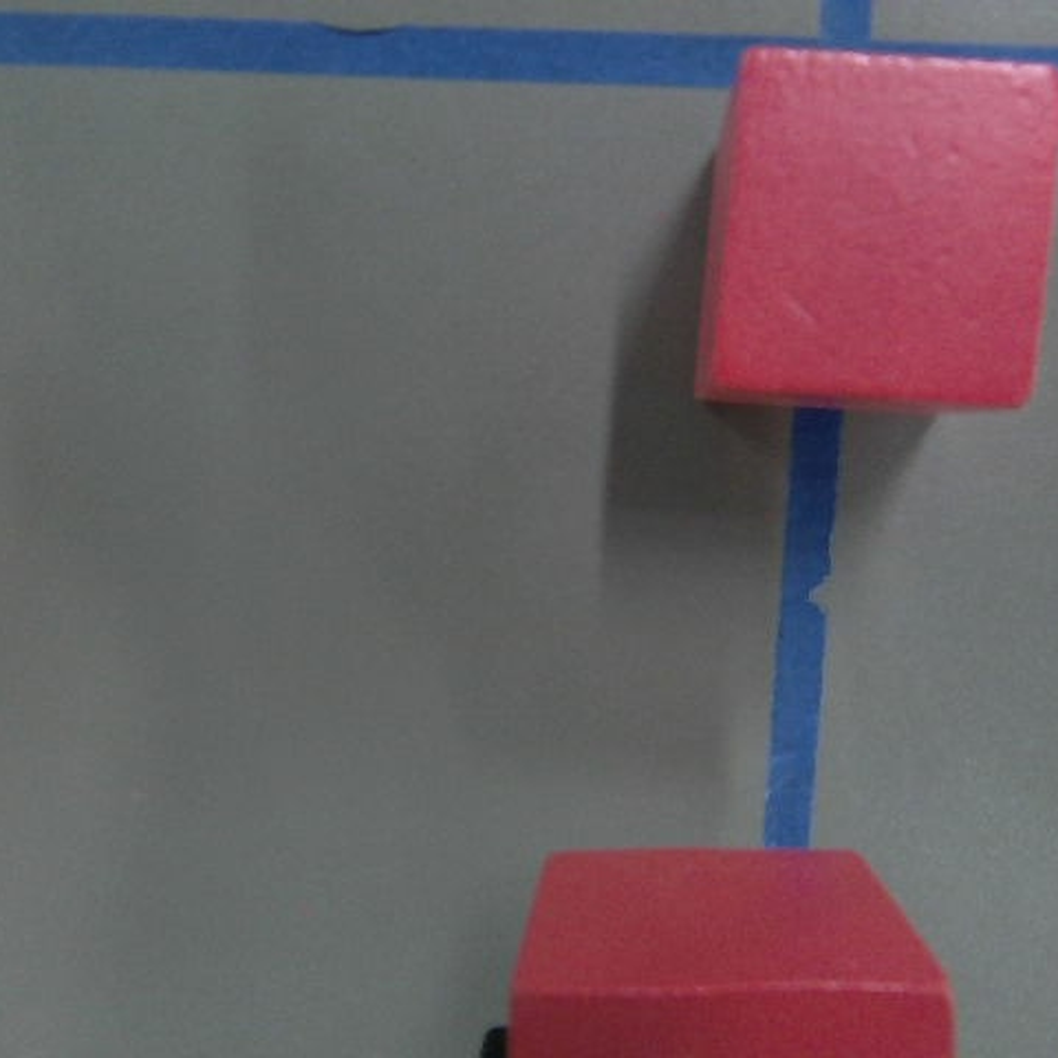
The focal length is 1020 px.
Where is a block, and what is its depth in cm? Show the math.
Location: (880, 232)
Edges: (870, 405), (893, 56)
Size in pixels = sqrt((893 - 870)^2 + (405 - 56)^2) = 350 px
Real size: about 5.2 cm
Distance = focal length * real size / size in pixels = 1020 * 5.2 / 350 = 15.2 cm
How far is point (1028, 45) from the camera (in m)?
0.198
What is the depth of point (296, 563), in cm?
21.4
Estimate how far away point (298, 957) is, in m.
0.221
